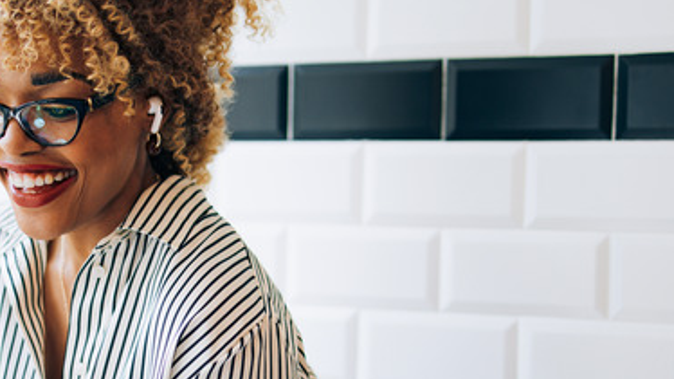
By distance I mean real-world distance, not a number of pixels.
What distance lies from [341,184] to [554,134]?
1.24ft

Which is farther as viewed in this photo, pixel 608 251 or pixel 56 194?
pixel 608 251

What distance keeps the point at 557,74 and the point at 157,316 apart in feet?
2.86

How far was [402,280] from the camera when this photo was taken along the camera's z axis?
2019mm

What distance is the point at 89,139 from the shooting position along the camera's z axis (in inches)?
57.0

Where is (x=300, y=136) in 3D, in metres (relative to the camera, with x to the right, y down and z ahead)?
(-0.07, -0.10, 2.11)

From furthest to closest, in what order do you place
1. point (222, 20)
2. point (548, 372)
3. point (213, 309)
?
point (548, 372) → point (222, 20) → point (213, 309)

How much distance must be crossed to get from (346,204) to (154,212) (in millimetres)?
657

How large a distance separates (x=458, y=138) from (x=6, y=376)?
2.83ft

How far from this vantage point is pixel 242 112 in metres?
2.14

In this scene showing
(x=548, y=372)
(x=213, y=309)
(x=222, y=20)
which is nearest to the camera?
(x=213, y=309)

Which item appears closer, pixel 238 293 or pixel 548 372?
pixel 238 293

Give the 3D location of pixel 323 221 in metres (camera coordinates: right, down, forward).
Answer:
(-0.02, 0.06, 2.09)

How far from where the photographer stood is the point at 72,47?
4.70 feet

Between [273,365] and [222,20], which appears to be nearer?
[273,365]

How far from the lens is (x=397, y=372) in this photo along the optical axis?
2.02 metres

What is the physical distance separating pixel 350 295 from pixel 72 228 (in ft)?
2.26

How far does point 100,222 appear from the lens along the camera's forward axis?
5.08 ft

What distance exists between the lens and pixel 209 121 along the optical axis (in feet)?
5.42

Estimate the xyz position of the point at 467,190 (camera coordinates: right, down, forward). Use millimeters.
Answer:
(218, 2, 1985)

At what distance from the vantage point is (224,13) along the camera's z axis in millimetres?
1628

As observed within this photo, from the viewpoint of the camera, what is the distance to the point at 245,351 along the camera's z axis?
1309 millimetres

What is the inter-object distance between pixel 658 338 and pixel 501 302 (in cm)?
25
